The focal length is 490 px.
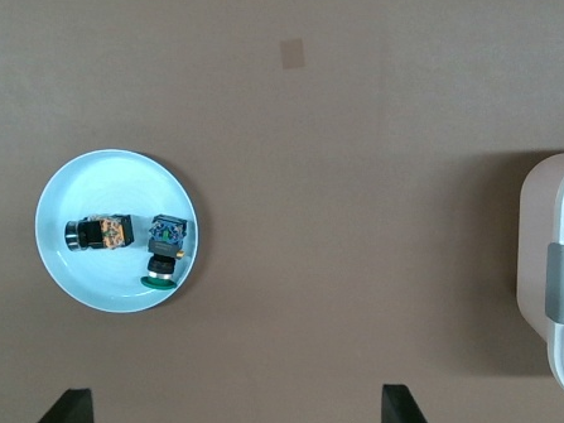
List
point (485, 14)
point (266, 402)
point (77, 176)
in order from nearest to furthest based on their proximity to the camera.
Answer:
1. point (485, 14)
2. point (77, 176)
3. point (266, 402)

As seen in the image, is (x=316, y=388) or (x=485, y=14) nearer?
(x=485, y=14)

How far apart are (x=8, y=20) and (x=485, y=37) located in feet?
1.687

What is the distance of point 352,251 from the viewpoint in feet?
1.807

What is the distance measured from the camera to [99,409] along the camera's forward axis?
59.1cm

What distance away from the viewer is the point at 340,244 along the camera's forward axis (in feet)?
1.805

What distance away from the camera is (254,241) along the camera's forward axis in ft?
1.816

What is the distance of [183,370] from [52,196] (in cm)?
25.3

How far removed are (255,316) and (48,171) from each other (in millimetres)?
290

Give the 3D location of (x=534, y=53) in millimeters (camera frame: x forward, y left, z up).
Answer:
(513, -264, 165)

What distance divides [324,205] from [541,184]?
214 mm

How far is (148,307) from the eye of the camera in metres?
0.548

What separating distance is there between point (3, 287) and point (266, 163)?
1.144 ft

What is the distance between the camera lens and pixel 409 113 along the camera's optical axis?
20.72 inches

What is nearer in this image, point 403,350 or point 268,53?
point 268,53

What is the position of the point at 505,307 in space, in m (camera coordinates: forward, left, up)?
(0.553, -0.251, -0.108)

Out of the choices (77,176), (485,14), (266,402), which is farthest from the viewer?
(266,402)

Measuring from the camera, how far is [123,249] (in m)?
0.557

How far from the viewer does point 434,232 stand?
544mm

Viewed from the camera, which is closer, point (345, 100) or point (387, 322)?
point (345, 100)

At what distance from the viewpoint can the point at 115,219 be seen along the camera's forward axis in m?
0.528

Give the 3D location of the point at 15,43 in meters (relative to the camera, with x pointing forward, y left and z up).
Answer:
(0.530, 0.294, 0.186)

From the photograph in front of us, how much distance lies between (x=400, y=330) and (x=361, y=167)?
7.56 inches
